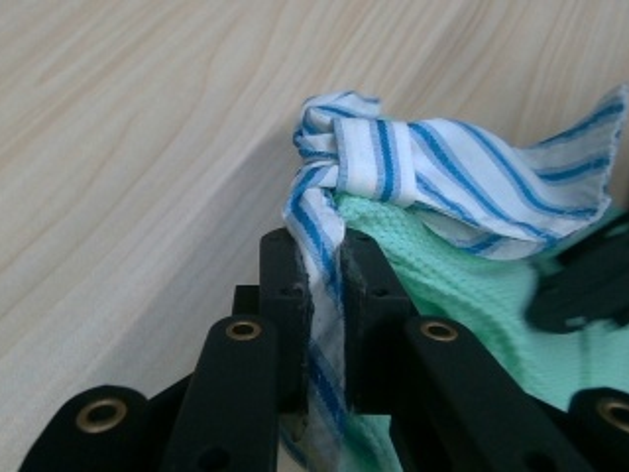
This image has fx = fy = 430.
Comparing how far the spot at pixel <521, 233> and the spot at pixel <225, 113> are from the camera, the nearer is the spot at pixel <521, 233>.
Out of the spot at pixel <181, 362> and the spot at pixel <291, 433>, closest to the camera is the spot at pixel <291, 433>.
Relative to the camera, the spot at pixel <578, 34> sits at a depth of 25.3 centimeters.
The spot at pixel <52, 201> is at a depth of 16.1 centimeters.
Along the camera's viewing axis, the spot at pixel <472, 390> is 5.9 centimeters out.
